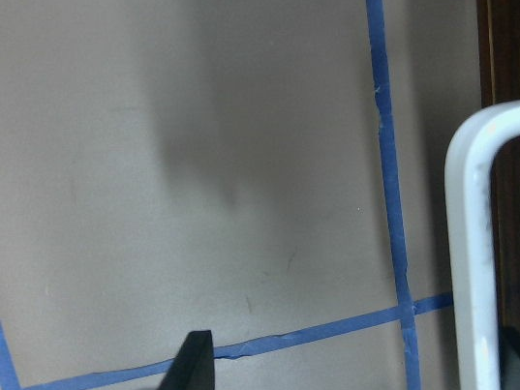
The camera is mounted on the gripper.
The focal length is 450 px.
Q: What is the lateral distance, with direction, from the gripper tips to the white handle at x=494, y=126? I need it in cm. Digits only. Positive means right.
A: 4.9
